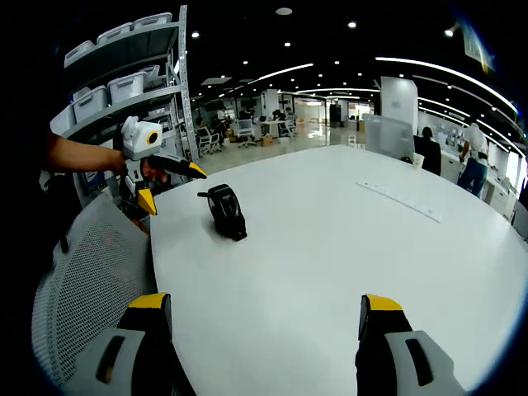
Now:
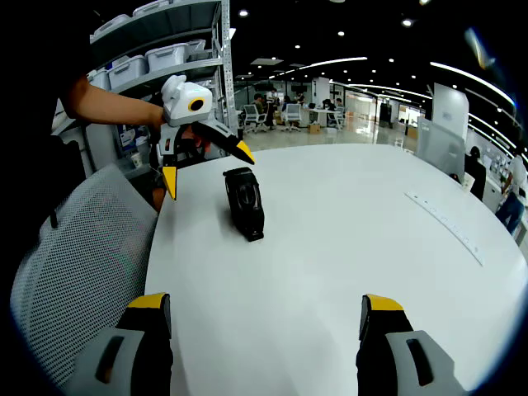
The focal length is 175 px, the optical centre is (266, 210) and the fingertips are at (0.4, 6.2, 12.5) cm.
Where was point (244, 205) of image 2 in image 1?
[229, 212]
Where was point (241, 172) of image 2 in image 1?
[220, 189]
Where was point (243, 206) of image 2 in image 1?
[228, 214]
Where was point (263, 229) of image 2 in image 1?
[246, 230]
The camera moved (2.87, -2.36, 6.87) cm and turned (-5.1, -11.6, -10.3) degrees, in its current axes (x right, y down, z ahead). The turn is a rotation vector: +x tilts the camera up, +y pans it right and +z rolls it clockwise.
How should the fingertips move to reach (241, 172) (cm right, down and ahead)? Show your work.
Same point in image 1: (220, 189)
Lens distortion: small
Corrected for the turn = (220, 189) rotated by (5.1, 11.6, 10.3) degrees = (262, 169)
Shift in x = 262 - 241 = 21 px
Pixels from centre = 262 - 266 = -4 px
Depth = (focal length × move right - pixels from centre × move ahead) / shift = (175 × 2.87 - (-4) × 6.87) / 21 = (502.25 - (-27.48)) / 21 = 529.73 / 21 = 25.2 cm
Right of the camera ≈ -3.7 cm
Down from the camera ≈ -5.6 cm
Offset = (right, down, depth) - fingertips = (-3.7, -5.6, 25.2) - (0.4, 6.2, 12.5) = (-4.1, -11.8, 12.7) cm
Would closing now pinch that exact spot? no
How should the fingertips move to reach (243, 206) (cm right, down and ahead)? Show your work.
Same point in image 1: (228, 214)
Lens distortion: small
Corrected for the turn = (228, 214) rotated by (5.1, 11.6, 10.3) degrees = (265, 195)
Shift in x = 265 - 243 = 22 px
Pixels from centre = 265 - 266 = -1 px
Depth = (focal length × move right - pixels from centre × move ahead) / shift = (175 × 2.87 - (-1) × 6.87) / 22 = (502.25 - (-6.87)) / 22 = 509.12 / 22 = 23.1 cm
Right of the camera = (x - centre x) × depth / focal length = (243 - 266) × 23.1 / 175 = -3.0 cm
Down from the camera = (y - centre y) × depth / focal length = (206 - 210) × 23.1 / 175 = -0.5 cm
Offset = (right, down, depth) - fingertips = (-3.0, -0.5, 23.1) - (0.4, 6.2, 12.5) = (-3.4, -6.7, 10.6) cm
Would closing now pinch that exact spot? no
